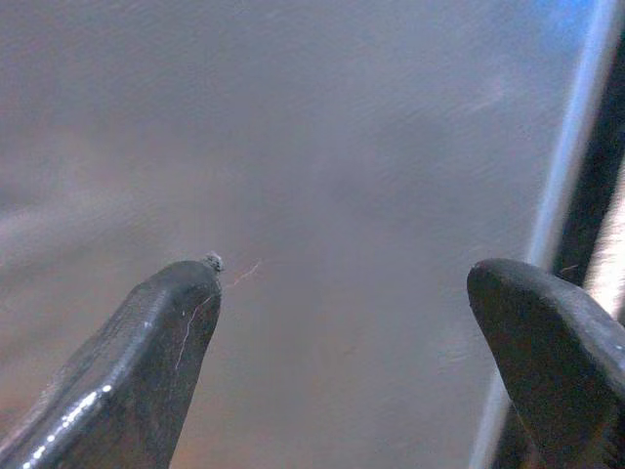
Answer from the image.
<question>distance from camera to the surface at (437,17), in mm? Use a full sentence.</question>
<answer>Along the camera's viewing axis, the surface at (437,17) is 174 millimetres out.</answer>
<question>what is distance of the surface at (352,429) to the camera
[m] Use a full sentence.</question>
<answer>The z-distance from the camera to the surface at (352,429) is 0.243 metres.</answer>
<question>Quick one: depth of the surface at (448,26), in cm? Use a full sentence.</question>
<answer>From the lens, the surface at (448,26) is about 17.5 centimetres away.</answer>
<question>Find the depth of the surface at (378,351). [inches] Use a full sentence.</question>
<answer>The estimated depth of the surface at (378,351) from the camera is 8.9 inches.</answer>
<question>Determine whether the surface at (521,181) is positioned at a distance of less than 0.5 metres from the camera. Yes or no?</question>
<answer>Yes.</answer>
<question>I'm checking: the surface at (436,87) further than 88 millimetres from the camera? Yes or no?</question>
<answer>Yes.</answer>
